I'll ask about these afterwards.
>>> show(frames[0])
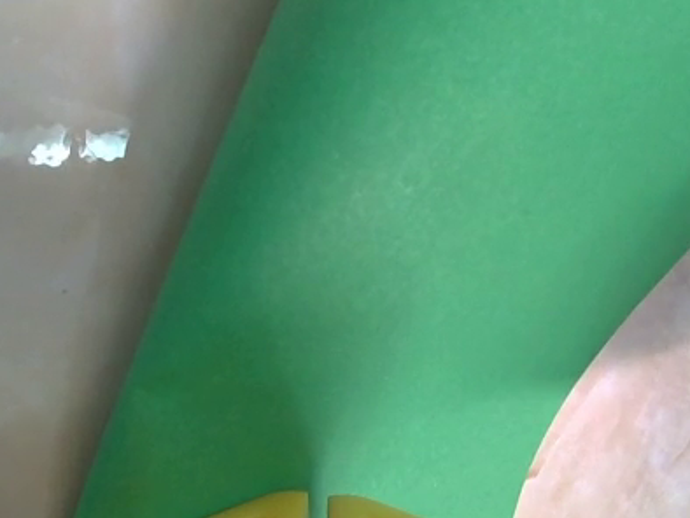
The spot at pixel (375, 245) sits 91 millimetres from the camera.
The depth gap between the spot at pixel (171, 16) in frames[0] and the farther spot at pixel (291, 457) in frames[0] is 23 millimetres.
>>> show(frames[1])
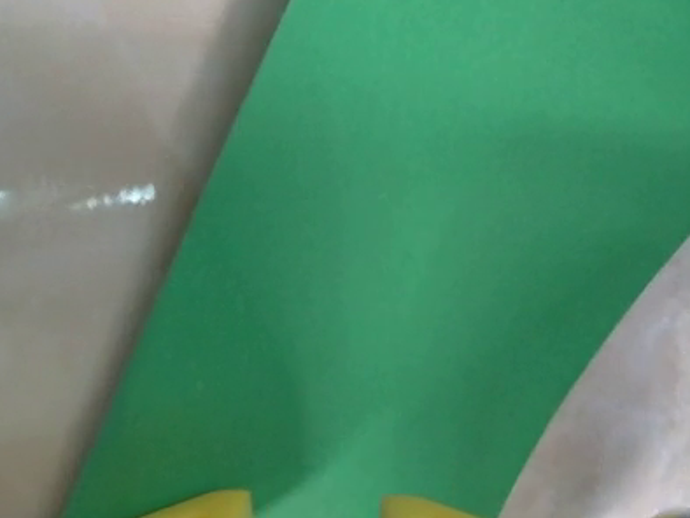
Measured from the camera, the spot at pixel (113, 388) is 81 millimetres away.
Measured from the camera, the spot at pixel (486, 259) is 121 millimetres away.
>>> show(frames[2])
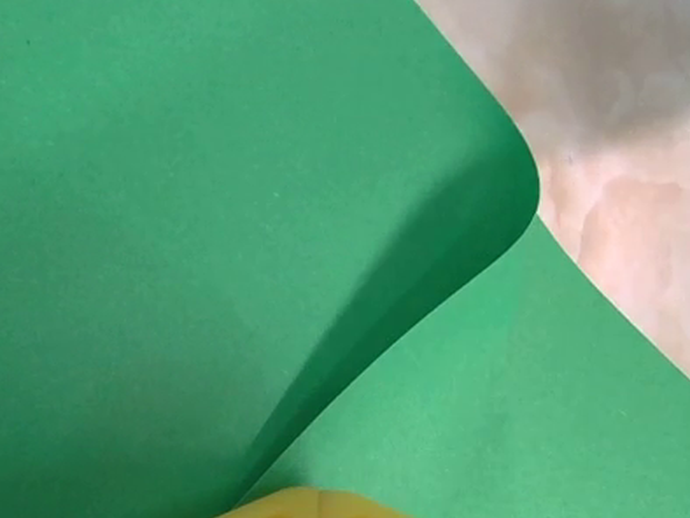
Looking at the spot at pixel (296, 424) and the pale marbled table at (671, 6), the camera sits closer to the spot at pixel (296, 424).
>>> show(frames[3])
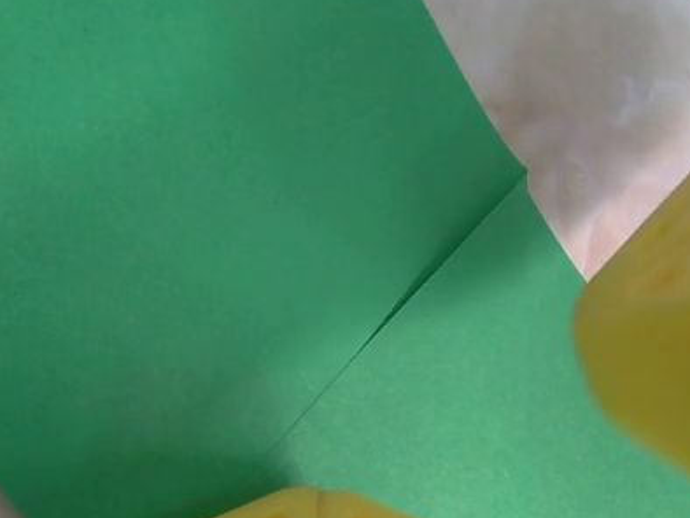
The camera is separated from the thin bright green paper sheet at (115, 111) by 89 millimetres.
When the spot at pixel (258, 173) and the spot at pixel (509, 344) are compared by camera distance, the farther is the spot at pixel (509, 344).
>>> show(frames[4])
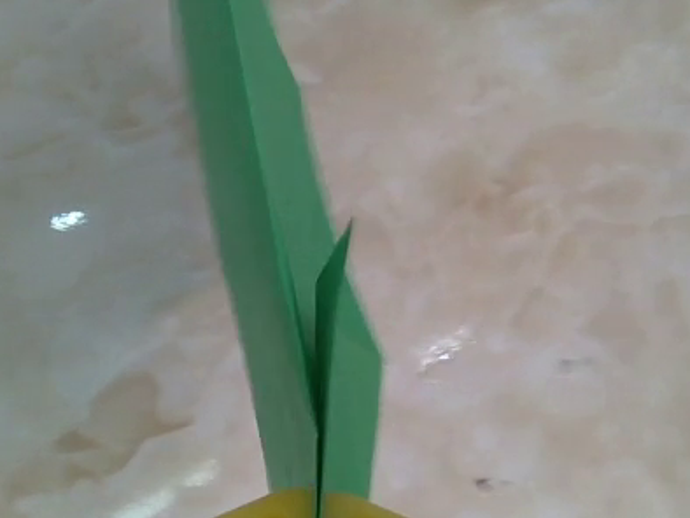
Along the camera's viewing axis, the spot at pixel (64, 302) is 235 millimetres out.
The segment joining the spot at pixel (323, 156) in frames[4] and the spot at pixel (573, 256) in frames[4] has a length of 102 millimetres.
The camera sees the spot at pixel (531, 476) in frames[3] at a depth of 118 millimetres.
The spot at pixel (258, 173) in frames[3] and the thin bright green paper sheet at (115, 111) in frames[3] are 21 millimetres apart.
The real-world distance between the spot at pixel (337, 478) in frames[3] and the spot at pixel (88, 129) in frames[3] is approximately 59 millimetres.
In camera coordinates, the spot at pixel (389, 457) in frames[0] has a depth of 105 millimetres.
